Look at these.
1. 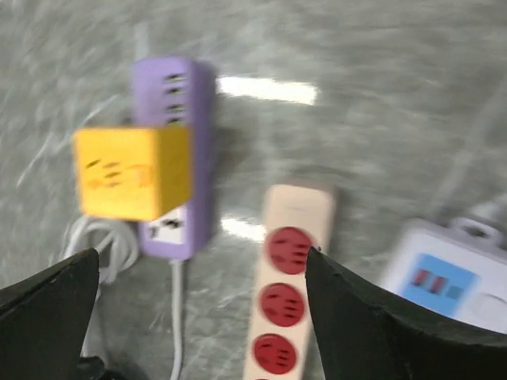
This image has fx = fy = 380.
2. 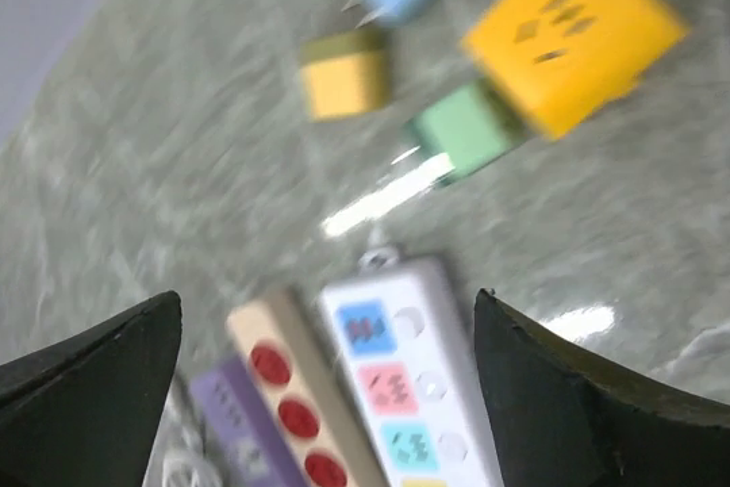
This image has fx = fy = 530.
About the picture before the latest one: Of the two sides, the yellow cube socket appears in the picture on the left.
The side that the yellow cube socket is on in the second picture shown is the right.
